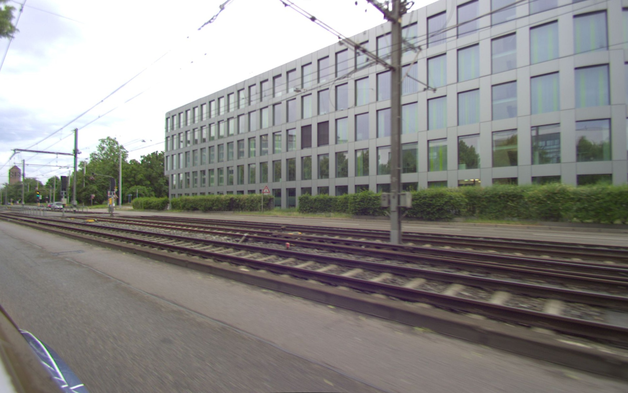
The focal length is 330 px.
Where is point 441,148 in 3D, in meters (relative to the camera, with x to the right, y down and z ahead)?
(11.27, -3.92, 27.89)

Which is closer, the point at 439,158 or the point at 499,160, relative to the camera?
the point at 499,160

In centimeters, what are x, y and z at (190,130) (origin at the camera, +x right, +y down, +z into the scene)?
(-2004, -1068, 5526)

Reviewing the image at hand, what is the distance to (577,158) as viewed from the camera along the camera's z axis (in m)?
21.6

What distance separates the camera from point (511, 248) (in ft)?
31.0

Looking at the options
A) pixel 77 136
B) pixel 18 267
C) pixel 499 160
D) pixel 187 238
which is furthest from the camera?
pixel 77 136

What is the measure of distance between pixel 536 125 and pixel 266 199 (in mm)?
23538

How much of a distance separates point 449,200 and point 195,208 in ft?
102

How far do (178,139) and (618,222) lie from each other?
58.5m

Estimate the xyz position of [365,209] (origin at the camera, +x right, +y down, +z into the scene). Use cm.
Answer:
(406, 101, 2360)

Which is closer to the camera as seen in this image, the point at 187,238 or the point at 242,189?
the point at 187,238

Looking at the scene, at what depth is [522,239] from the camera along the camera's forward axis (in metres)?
11.2

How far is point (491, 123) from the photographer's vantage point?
25.0 metres

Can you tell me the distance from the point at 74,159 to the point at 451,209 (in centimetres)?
4459

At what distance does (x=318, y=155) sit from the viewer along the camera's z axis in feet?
120

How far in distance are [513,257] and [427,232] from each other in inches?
311

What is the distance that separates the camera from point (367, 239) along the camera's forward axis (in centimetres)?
1277

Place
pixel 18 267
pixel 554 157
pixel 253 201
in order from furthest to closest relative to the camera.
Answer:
pixel 253 201, pixel 554 157, pixel 18 267

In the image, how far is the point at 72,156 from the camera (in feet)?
137

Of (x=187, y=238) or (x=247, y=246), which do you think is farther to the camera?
(x=187, y=238)

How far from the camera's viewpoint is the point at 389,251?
9.62 metres

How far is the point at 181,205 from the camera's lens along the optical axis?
46.9m

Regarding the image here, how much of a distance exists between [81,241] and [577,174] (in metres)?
28.1
